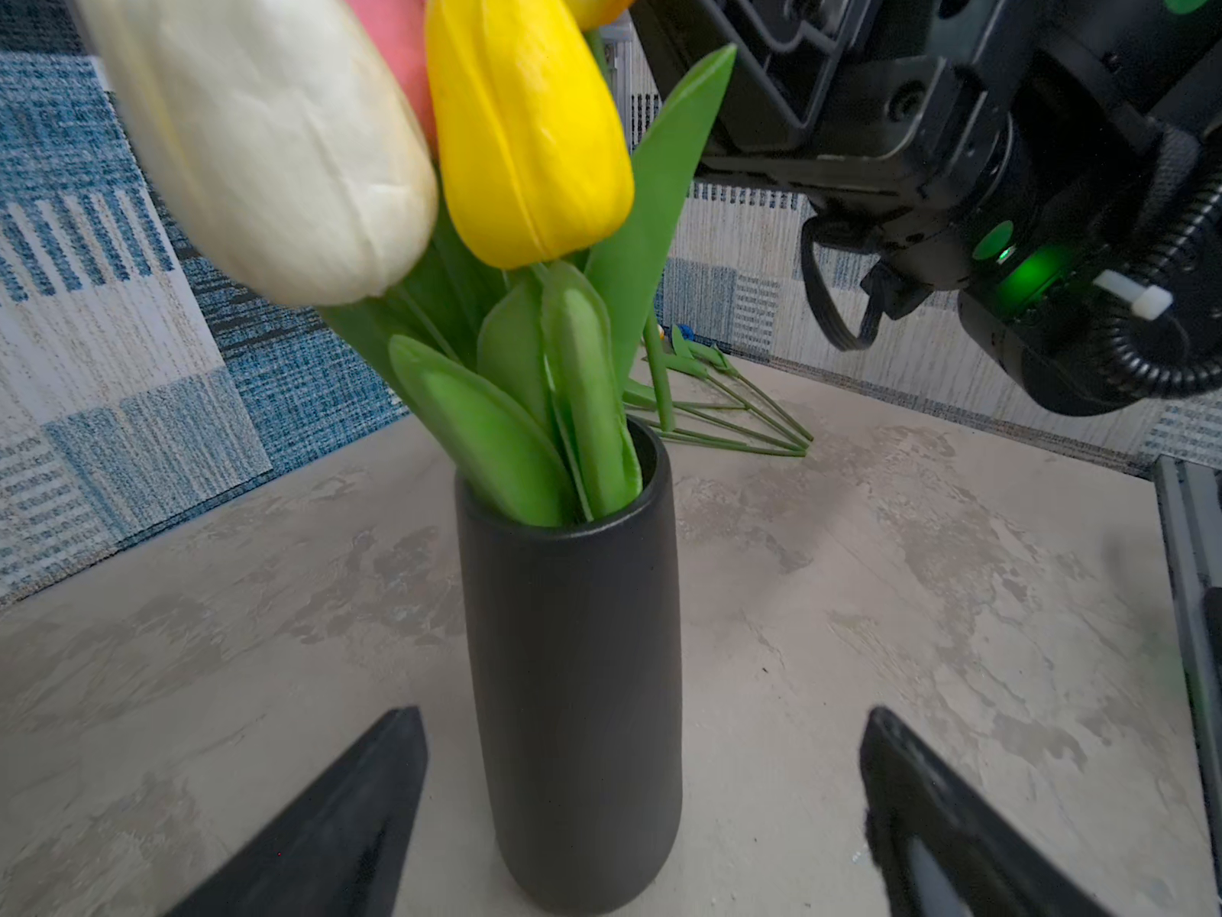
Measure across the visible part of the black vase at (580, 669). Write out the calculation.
Real size ≈ 7.3 cm
Endpoints: (472, 677), (680, 662)
Apparent size = √((680 − 472)² + (677 − 662)²) = 209 px
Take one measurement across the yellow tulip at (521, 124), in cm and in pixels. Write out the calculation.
Real size ≈ 2.9 cm
Endpoints: (438, 141), (614, 107)
Apparent size = √((614 − 438)² + (141 − 107)²) = 179 px
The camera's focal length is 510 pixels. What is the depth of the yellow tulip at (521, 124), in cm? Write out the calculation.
Distance from the camera = focal length × real size / apparent size = 510 × 2.9 / 179 = 8.3 cm
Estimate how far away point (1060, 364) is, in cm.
18.9
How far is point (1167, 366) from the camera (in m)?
0.175
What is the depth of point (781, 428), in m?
0.591
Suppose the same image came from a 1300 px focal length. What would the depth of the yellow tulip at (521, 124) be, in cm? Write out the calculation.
Distance from the camera = focal length × real size / apparent size = 1300 × 2.9 / 179 = 21.1 cm
